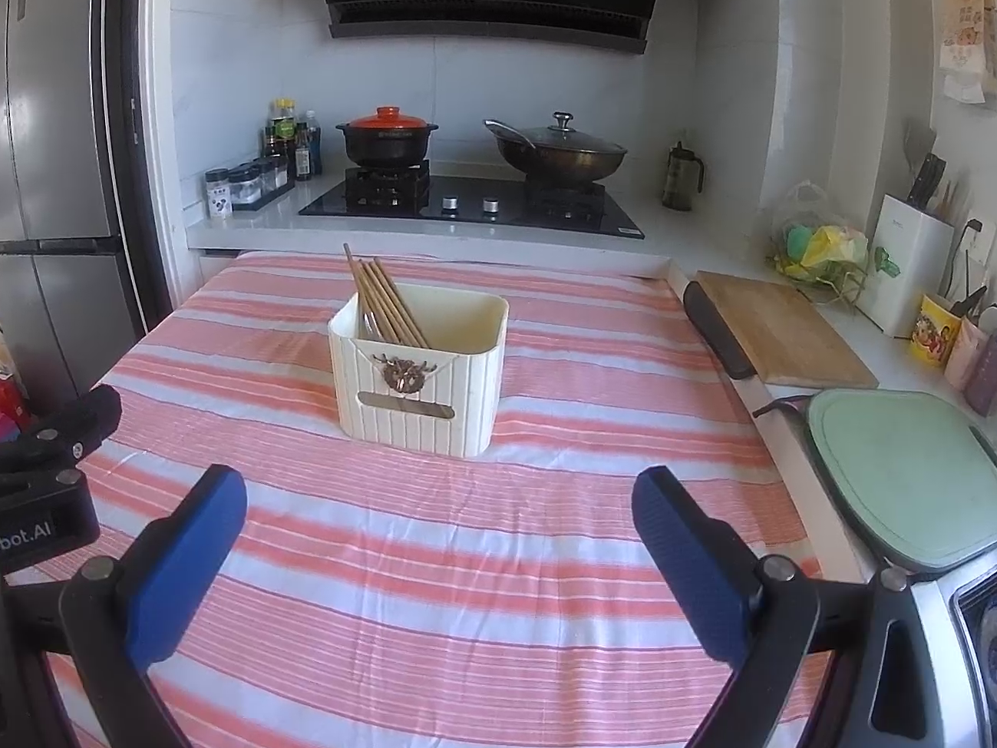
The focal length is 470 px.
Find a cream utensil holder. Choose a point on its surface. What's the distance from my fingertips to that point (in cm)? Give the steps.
Where the fingertips would meet: at (441, 457), depth ≈ 12.9 cm
Cream utensil holder: at (434, 398), depth ≈ 42.7 cm
Ahead = object depth - fingertip depth = 42.7 - 12.9 = 29.8 cm
Right of the fingertips ≈ -0.3 cm
Down from the fingertips ≈ 2.8 cm
Distance = sqrt(ahead^2 + right^2 + down^2) = sqrt(29.8^2 + (-0.3)^2 + 2.8^2) = 29.9 cm
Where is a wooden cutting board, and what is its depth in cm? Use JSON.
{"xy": [788, 342], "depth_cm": 51.6}
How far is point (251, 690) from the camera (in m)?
0.237
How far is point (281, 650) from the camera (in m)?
0.271
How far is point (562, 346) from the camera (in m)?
0.641
